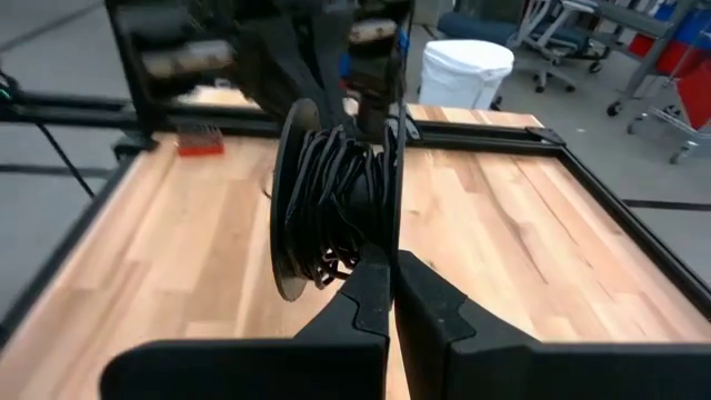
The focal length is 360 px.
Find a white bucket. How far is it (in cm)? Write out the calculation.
Position in the image: (468, 66)
Edge pixels: (423, 69), (503, 77)
Size in pixels = √((503 − 423)² + (77 − 69)²) = 80 px
Actual size ≈ 37.7 cm
Distance = focal length × actual size / size in pixels = 360 × 37.7 / 80 = 169.7 cm
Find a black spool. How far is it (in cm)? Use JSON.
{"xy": [337, 189], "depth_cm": 12.3}
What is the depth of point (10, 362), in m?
0.293
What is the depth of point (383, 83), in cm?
56.2
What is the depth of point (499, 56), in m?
1.717
